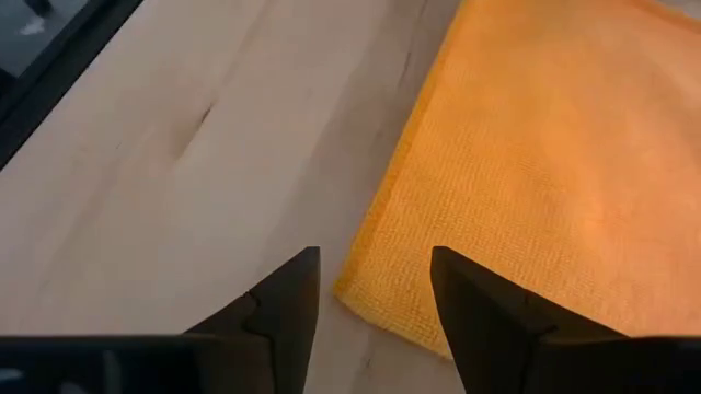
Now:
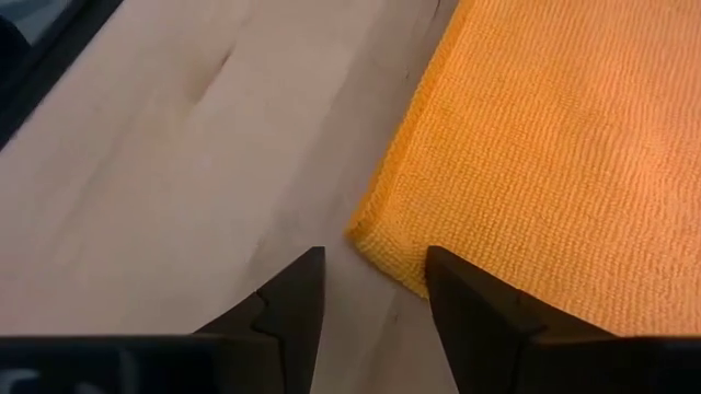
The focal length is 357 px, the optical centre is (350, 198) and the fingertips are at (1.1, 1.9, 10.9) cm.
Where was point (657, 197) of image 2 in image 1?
[598, 249]
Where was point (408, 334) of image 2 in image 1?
[386, 376]
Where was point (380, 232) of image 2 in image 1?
[363, 285]
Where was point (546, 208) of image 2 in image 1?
[508, 260]
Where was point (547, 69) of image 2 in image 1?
[507, 133]
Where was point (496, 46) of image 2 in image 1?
[464, 110]
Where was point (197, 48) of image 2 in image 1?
[179, 102]
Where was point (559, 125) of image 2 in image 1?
[518, 185]
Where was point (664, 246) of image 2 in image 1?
[603, 293]
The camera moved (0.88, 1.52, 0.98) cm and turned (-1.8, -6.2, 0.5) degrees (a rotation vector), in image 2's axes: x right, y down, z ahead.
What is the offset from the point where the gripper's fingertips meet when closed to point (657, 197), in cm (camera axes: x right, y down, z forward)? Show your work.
Match in image 1: (598, 249)
Lens distortion: small
Corrected for the turn = (598, 249) rotated by (1.8, 6.2, -0.5) degrees = (659, 239)
Disparity in y = 239 - 197 = 42 px
Pixels from centre = 239 - 198 = 41 px
Depth = (focal length × move down - pixels from centre × move ahead) / disparity = (357 × 1.52 - 41 × 0.98) / 42 = (542.64 - 40.18) / 42 = 502.46 / 42 = 12.0 cm
Right of the camera ≈ 10.5 cm
Down from the camera ≈ 0.0 cm
Offset = (right, down, depth) - fingertips = (10.5, 0.0, 12.0) - (1.1, 1.9, 10.9) = (9.4, -1.9, 1.1) cm
Between the fingers? no
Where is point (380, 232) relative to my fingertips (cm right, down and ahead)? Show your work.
Match in image 1: (363, 285)
Lens distortion: small
Corrected for the turn = (363, 285) rotated by (1.8, 6.2, -0.5) degrees = (402, 274)
Disparity in y = 274 - 232 = 42 px
Pixels from centre = 274 - 198 = 76 px
Depth = (focal length × move down - pixels from centre × move ahead) / disparity = (357 × 1.52 - 76 × 0.98) / 42 = (542.64 - 74.48) / 42 = 468.16 / 42 = 11.1 cm
Right of the camera = (x - centre x) × depth / focal length = (380 - 350) × 11.1 / 357 = 0.9 cm
Down from the camera = (y - centre y) × depth / focal length = (232 - 198) × 11.1 / 357 = 1.1 cm
Offset = (right, down, depth) - fingertips = (0.9, 1.1, 11.1) - (1.1, 1.9, 10.9) = (-0.2, -0.8, 0.2) cm
Between the fingers? yes
